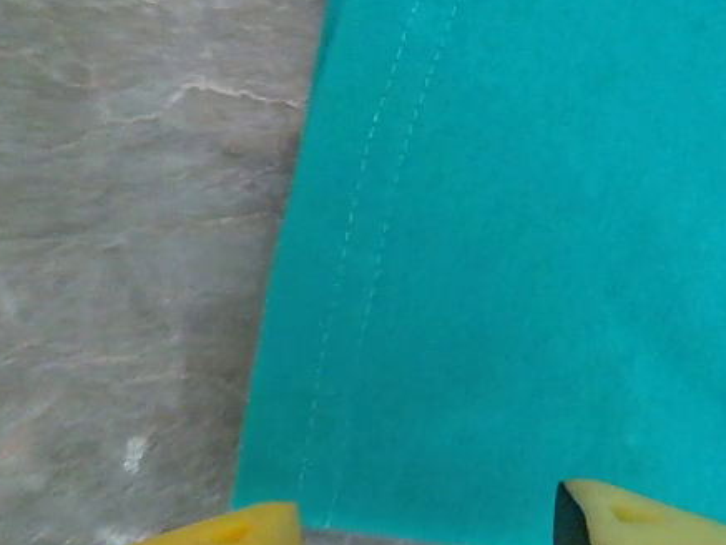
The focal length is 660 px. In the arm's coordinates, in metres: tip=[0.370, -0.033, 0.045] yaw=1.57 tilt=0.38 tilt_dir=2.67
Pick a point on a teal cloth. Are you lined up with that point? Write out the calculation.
Teal cloth: at (618, 231)
Going straight down, the gripper lands at: (399, 443)
Offset right in the image ≈ 0.042 m
Offset up in the image ≈ 0.038 m
Image right, in the arm's axes = (cos(yaw), sin(yaw)) = (cos(1.57), sin(1.57)) = (0.001, 1.000)
Image up, in the arm's axes = (-sin(yaw), cos(yaw)) = (-1.000, 0.001)
Move = offset right × image right + offset up × image up = 0.042 × (0.001, 1.000) + 0.038 × (-1.000, 0.001) = (-0.038, 0.042) m
Target = tip + move = (0.370, -0.033) + (-0.038, 0.042) = (0.332, 0.009) m
Distance to move = √((-0.038)² + 0.042²) = 0.057 m
Lined up (within 0.02 m)? 0.057 ≥ 0.02, so no
